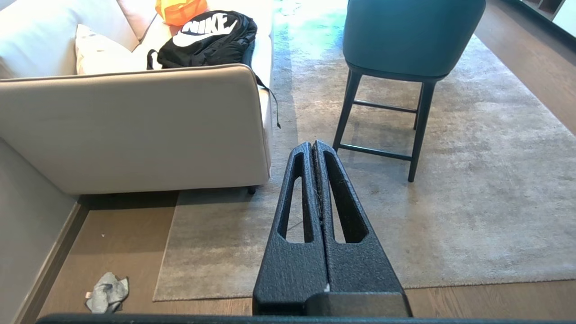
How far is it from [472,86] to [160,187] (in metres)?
1.820

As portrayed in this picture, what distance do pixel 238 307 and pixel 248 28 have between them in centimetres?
113.5

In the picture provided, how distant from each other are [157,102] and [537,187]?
62.00 inches

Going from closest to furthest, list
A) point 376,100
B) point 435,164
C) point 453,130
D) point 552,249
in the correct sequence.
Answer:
point 552,249 → point 435,164 → point 453,130 → point 376,100

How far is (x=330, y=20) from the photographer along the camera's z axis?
2.389 metres

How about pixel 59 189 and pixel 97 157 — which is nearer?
pixel 97 157

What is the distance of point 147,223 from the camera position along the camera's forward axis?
49.08 inches

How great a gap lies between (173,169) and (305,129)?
0.743m

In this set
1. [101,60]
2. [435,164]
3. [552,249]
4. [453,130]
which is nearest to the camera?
[101,60]

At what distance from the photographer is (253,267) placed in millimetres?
1096

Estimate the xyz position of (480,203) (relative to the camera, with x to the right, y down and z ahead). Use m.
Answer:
(0.824, 0.165, 1.232)

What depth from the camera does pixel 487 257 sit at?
42.78 inches

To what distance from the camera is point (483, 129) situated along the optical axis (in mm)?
1508

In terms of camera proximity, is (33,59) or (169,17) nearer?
(33,59)

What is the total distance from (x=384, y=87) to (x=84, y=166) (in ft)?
5.238

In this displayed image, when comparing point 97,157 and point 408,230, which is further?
point 408,230

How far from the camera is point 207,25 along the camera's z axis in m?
1.249

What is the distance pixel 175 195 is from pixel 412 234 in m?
1.035

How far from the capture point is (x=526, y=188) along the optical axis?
127.1 centimetres

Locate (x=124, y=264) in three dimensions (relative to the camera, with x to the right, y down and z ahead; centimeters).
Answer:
(-64.2, 39.3, 113.4)

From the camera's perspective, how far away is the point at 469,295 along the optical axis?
39.88 inches

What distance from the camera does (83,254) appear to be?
1172 millimetres

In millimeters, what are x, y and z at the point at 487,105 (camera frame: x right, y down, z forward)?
(1130, -335, 1631)
